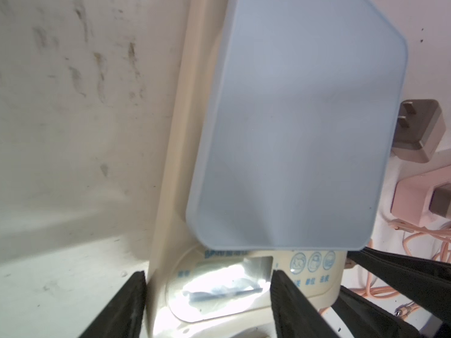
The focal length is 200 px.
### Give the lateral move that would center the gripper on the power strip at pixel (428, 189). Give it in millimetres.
220 millimetres right or so.

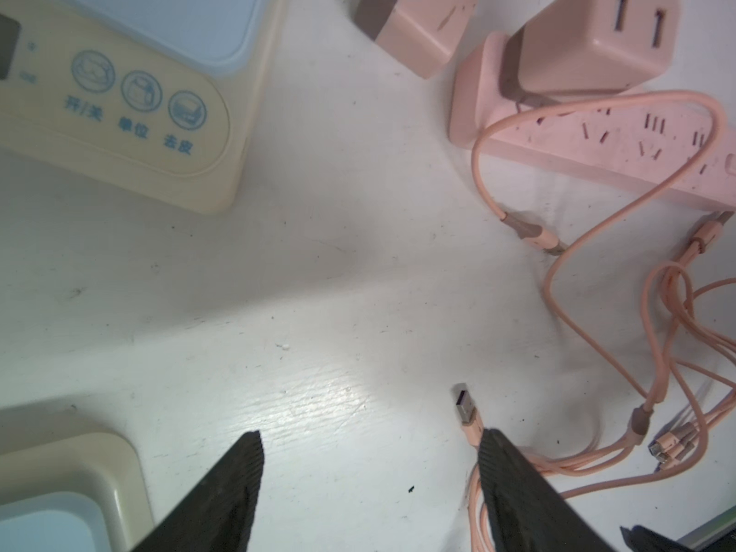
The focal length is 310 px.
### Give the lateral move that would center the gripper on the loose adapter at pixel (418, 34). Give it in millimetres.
19 millimetres right or so.

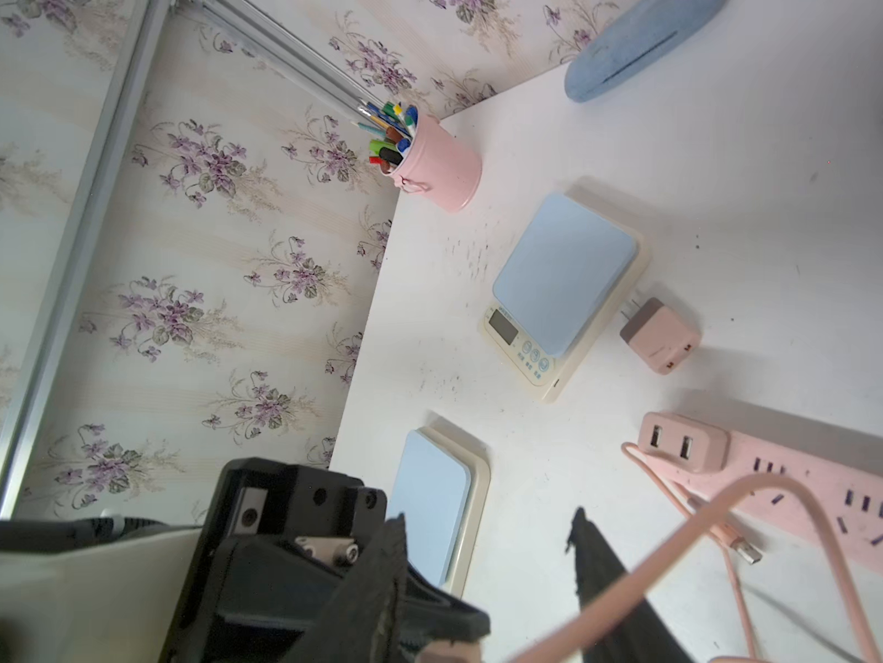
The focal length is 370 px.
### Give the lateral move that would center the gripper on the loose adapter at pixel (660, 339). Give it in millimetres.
136 millimetres right or so.

